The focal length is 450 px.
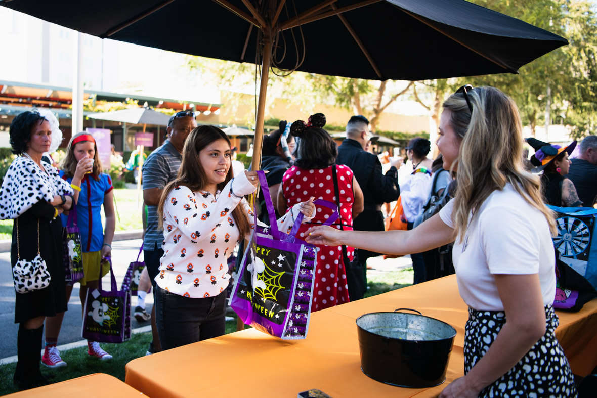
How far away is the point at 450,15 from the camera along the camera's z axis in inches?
74.2

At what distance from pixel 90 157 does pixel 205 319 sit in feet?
6.91

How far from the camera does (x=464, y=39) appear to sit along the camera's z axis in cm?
203

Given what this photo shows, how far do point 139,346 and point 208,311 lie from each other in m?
1.99

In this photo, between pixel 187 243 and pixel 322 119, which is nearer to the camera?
pixel 187 243

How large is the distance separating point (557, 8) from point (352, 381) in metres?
18.9

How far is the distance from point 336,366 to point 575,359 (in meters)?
1.67

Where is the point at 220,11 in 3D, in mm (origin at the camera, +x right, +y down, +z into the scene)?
(-541, -1304, 3117)

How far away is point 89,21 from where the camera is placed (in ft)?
9.10

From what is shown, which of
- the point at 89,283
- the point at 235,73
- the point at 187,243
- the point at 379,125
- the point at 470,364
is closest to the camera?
the point at 470,364

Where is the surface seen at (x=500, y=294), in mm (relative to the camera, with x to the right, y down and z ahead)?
(593, 281, 1315)

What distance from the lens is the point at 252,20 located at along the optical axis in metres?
2.57

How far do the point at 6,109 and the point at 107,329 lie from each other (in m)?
17.3

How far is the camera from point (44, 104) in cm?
2002

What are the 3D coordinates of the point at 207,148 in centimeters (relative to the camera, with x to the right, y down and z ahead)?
(-49, -27, 242)

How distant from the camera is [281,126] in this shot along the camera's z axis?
459 centimetres

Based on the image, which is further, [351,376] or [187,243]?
[187,243]

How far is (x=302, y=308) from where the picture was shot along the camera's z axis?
6.24ft

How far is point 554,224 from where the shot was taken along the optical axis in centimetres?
147

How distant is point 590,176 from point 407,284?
264 centimetres

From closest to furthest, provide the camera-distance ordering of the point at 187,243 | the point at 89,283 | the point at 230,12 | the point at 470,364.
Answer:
the point at 470,364
the point at 187,243
the point at 230,12
the point at 89,283

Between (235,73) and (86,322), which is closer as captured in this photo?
(86,322)

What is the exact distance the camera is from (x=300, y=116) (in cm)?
2645
